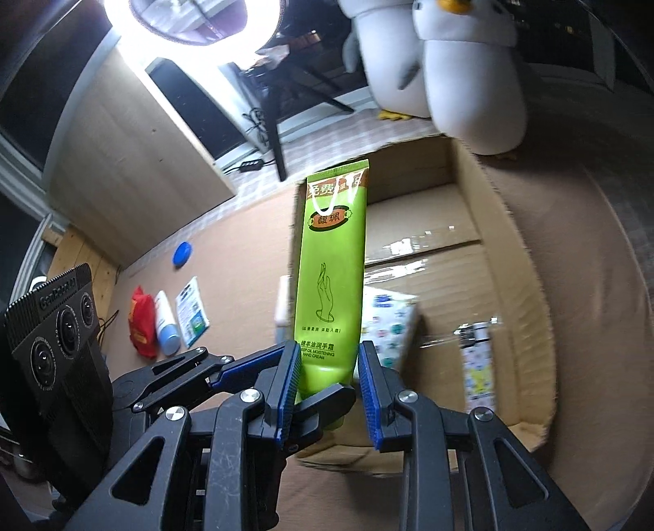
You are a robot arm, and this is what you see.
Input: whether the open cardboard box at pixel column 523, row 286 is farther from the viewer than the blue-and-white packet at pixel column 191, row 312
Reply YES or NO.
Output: NO.
